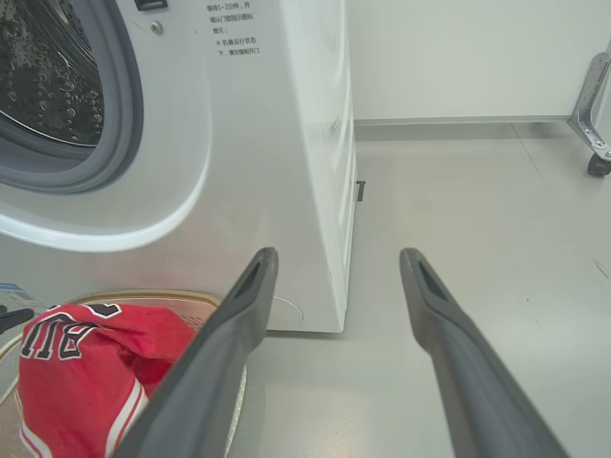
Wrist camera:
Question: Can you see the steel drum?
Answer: Yes

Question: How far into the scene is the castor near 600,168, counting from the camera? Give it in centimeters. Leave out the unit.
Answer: 64.9

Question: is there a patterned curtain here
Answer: No

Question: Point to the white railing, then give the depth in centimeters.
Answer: No white railing in this image

